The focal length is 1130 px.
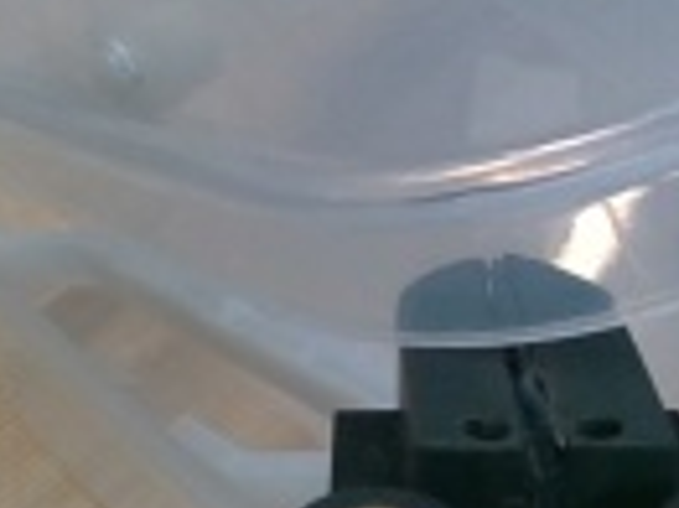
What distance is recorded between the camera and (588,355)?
0.321 feet

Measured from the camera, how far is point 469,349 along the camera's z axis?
103mm

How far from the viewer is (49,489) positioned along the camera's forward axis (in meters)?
0.27

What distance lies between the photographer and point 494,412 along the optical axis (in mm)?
89

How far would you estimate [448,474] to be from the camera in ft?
0.27

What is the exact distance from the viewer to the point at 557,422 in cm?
8.5
